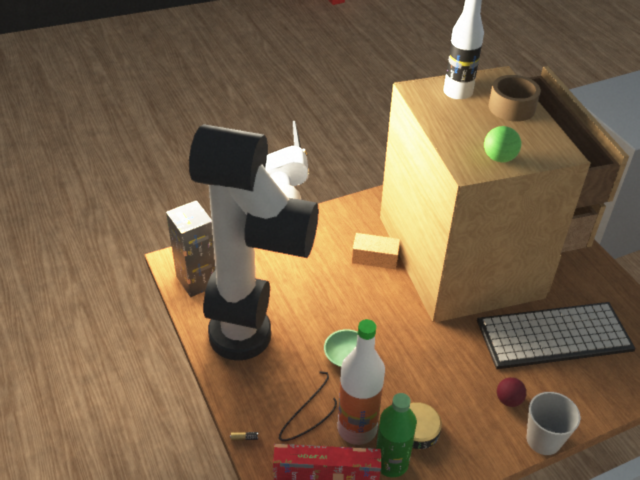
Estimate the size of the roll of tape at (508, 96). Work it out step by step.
True size ≈ 9.1 cm
Endpoints: (491, 93), (537, 102)
Size in pixels = √((537 − 491)² + (102 − 93)²) = 47 px
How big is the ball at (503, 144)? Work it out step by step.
True size ≈ 6.4 cm
Endpoints: (484, 144), (520, 144)
Size in pixels = 520 − 484 = 36 px
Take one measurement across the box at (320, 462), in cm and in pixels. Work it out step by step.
True size ≈ 18.3 cm
Endpoints: (273, 462), (380, 462)
Size in pixels = 380 − 273 = 107 px
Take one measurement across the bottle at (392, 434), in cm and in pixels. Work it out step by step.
True size ≈ 5.9 cm
Endpoints: (378, 432), (413, 438)
Size in pixels = √((413 − 378)² + (438 − 432)²) = 36 px
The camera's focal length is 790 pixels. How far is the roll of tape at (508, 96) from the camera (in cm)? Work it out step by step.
Distance from the camera = focal length × true size ÷ size in pixels = 790 × 9.1 ÷ 47 = 153.0 cm
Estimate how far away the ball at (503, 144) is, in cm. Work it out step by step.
Distance from the camera = focal length × true size ÷ size in pixels = 790 × 6.4 ÷ 36 = 140.4 cm
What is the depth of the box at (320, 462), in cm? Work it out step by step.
Distance from the camera = focal length × true size ÷ size in pixels = 790 × 18.3 ÷ 107 = 135.1 cm
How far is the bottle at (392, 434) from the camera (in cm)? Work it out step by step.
Distance from the camera = focal length × true size ÷ size in pixels = 790 × 5.9 ÷ 36 = 129.5 cm
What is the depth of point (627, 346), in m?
1.64
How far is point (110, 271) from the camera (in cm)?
302.8
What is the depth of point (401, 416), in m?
1.32
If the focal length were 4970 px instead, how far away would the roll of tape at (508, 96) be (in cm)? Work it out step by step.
Distance from the camera = focal length × true size ÷ size in pixels = 4970 × 9.1 ÷ 47 = 962.3 cm
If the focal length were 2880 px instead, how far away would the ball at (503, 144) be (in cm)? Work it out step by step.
Distance from the camera = focal length × true size ÷ size in pixels = 2880 × 6.4 ÷ 36 = 512.0 cm
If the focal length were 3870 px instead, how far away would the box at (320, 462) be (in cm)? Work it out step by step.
Distance from the camera = focal length × true size ÷ size in pixels = 3870 × 18.3 ÷ 107 = 661.9 cm
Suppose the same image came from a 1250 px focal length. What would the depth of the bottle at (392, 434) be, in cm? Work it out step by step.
Distance from the camera = focal length × true size ÷ size in pixels = 1250 × 5.9 ÷ 36 = 204.9 cm
